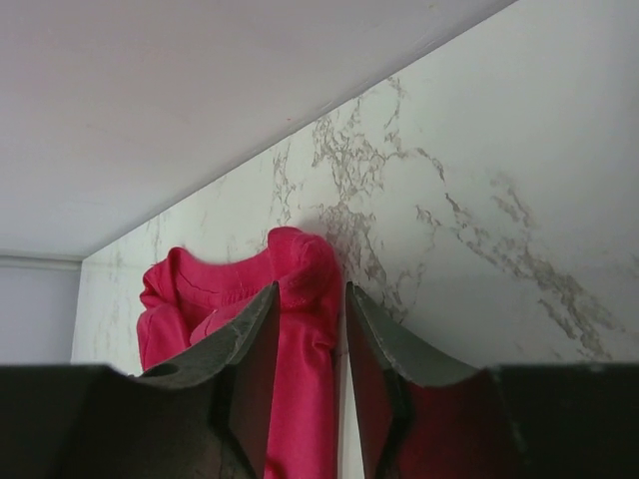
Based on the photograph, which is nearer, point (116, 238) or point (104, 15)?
point (104, 15)

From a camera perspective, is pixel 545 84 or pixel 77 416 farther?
pixel 545 84

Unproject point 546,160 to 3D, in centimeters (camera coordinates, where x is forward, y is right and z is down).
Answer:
(10.4, 6.1, -2.2)

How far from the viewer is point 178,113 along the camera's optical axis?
192mm

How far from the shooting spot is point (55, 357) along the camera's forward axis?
75.0cm

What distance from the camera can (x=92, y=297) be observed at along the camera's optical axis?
62.1 cm

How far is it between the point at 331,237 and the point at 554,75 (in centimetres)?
9.7

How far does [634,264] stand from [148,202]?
0.347m

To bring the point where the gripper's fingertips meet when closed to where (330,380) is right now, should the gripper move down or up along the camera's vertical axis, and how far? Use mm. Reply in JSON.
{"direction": "down", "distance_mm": 34}

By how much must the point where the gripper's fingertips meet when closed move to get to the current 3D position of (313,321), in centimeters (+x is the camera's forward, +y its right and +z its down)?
(0.6, 0.0, 1.2)

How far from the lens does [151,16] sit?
0.128 m

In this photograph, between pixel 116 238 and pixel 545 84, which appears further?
pixel 116 238

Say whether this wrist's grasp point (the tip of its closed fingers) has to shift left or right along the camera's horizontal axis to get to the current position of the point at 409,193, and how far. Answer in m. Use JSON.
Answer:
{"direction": "right", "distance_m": 0.035}

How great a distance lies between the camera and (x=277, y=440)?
162 millimetres

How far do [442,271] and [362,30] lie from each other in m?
0.086

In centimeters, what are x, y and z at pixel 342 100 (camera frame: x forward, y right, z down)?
(17.4, 1.1, -6.3)

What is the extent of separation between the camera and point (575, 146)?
3.87 inches

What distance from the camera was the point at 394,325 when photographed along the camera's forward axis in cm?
10.2

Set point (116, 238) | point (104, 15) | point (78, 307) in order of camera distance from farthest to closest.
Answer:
point (78, 307)
point (116, 238)
point (104, 15)

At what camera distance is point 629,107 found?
91mm

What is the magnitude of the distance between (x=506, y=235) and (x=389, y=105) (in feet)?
0.233

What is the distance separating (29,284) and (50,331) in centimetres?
9.9

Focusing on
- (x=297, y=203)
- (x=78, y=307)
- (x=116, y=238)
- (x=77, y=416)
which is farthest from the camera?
(x=78, y=307)

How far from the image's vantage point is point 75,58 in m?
0.151

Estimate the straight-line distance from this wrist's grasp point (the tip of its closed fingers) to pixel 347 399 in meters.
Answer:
0.043

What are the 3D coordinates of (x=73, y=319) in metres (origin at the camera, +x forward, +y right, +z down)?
(0.775, -0.490, 0.159)
